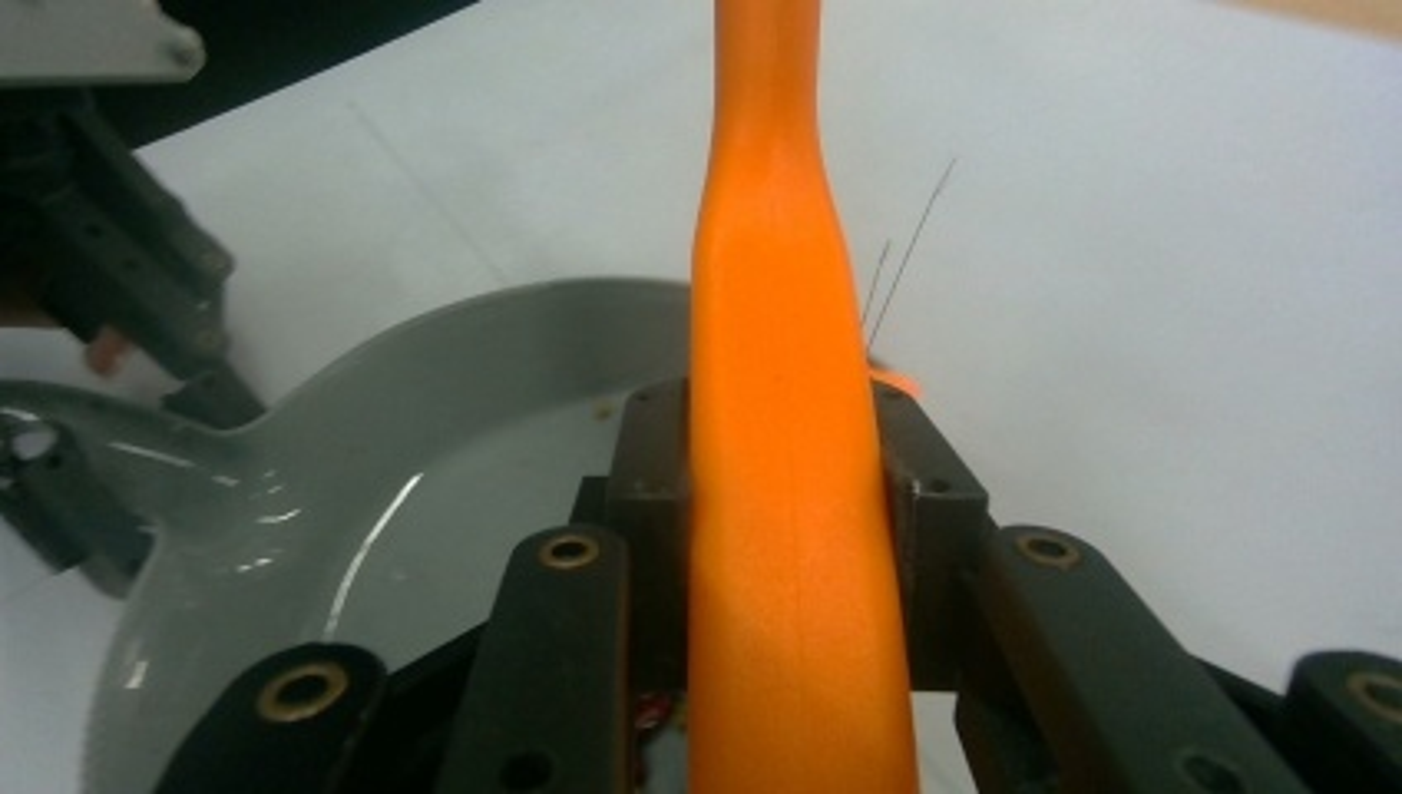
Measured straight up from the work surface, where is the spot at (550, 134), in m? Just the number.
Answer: 0.000
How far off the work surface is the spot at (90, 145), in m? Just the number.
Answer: 0.085
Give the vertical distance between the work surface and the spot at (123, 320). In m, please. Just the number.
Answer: 0.054
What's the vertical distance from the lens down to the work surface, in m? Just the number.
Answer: 0.160
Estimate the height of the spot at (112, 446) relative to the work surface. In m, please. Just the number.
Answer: 0.040
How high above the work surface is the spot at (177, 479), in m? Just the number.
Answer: 0.030
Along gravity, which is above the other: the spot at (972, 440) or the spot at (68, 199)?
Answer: spot at (68, 199)
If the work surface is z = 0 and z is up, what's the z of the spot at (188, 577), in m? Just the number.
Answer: 0.022
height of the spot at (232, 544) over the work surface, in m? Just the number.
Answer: 0.016
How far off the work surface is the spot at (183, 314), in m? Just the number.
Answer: 0.049
